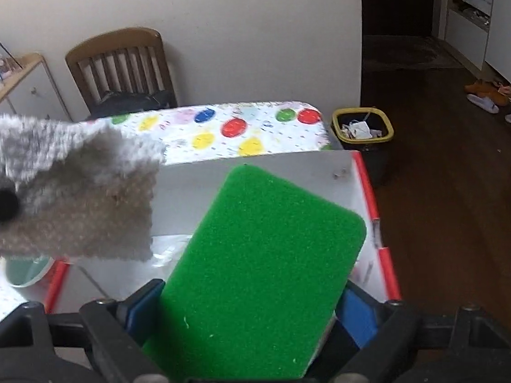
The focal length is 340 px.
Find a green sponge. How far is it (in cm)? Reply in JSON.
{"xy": [251, 295], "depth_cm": 12.7}
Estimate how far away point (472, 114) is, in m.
1.624
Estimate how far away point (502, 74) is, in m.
1.614
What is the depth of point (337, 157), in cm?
31.0
